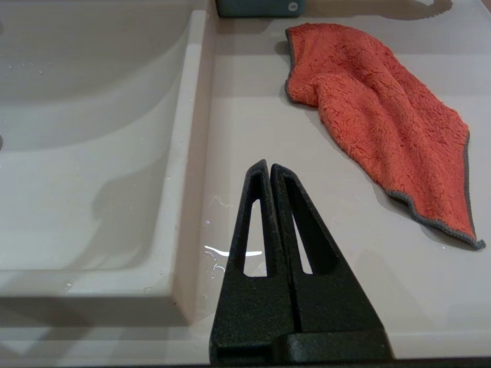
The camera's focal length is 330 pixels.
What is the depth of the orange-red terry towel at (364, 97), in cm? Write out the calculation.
True size ≈ 24.5 cm
Endpoints: (292, 27), (468, 198)
Apparent size = √((468 - 292)² + (198 - 27)²) = 245 px
Depth = focal length · true size / apparent size = 330 · 24.5 / 245 = 33.0 cm
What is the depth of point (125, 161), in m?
0.338
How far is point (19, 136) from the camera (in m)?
0.397
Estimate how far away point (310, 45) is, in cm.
35.3
